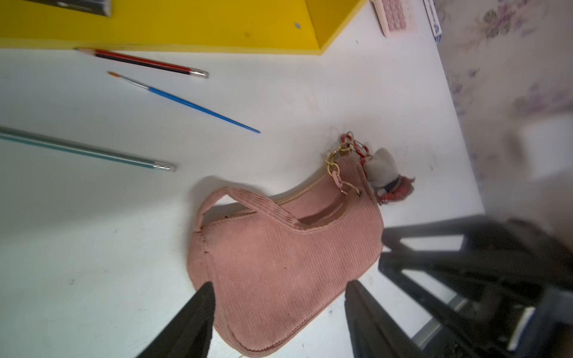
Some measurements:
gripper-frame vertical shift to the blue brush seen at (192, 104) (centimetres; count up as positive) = +5.3
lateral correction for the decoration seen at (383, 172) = right
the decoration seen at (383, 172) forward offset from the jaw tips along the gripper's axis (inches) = 8.5
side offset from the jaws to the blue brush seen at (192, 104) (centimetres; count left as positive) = +10.4
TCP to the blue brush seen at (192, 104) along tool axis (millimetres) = 178
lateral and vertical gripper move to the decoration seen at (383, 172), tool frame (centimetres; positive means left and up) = [-15.5, -4.7]
